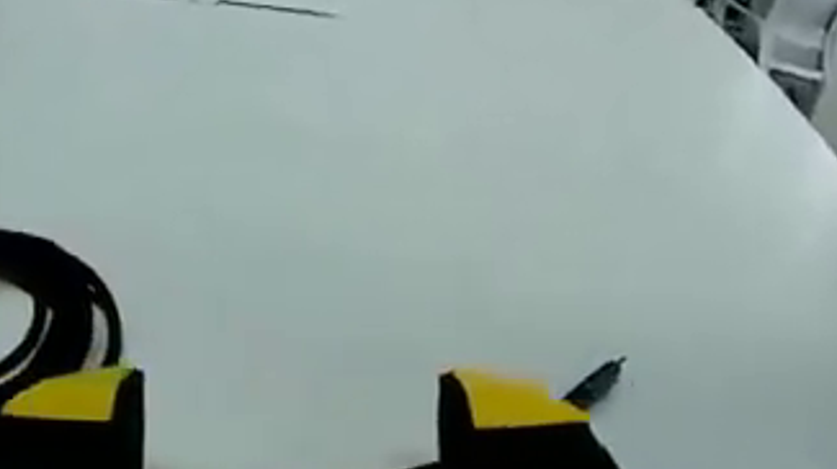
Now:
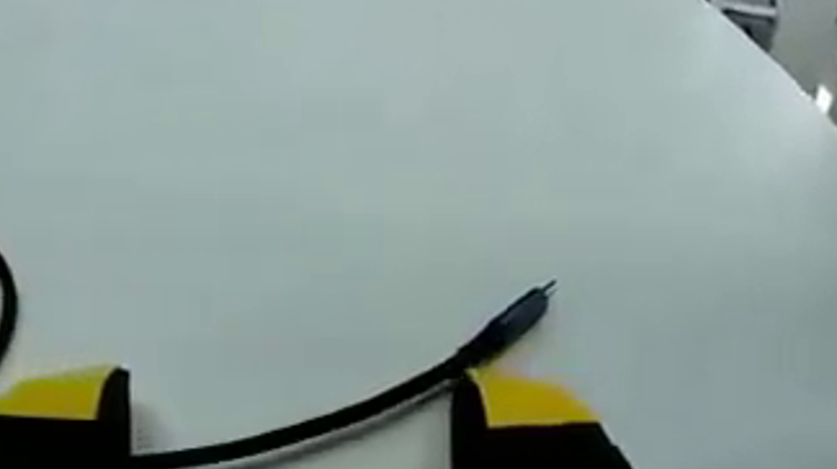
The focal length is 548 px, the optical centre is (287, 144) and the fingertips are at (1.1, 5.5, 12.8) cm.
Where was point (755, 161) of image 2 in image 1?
[792, 235]
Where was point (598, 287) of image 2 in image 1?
[645, 356]
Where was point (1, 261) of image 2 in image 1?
[104, 290]
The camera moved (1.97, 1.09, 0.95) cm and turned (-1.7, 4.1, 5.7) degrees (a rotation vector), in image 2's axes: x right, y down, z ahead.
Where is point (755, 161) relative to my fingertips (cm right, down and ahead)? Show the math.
In image 1: (792, 235)
Lens distortion: too large to triangulate
Estimated depth ≈ 19.5 cm
Right of the camera ≈ 23.0 cm
Down from the camera ≈ 0.8 cm
Offset = (right, down, depth) − fingertips = (23.0, 0.8, 19.5) − (1.1, 5.5, 12.8) = (21.9, -4.7, 6.7) cm
Between the fingers? no
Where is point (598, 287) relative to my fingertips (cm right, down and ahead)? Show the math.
In image 1: (645, 356)
Lens distortion: too large to triangulate
Estimated depth ≈ 14.5 cm
Right of the camera ≈ 9.6 cm
Down from the camera ≈ 4.4 cm
Offset = (right, down, depth) − fingertips = (9.6, 4.4, 14.5) − (1.1, 5.5, 12.8) = (8.5, -1.1, 1.7) cm
Between the fingers? no
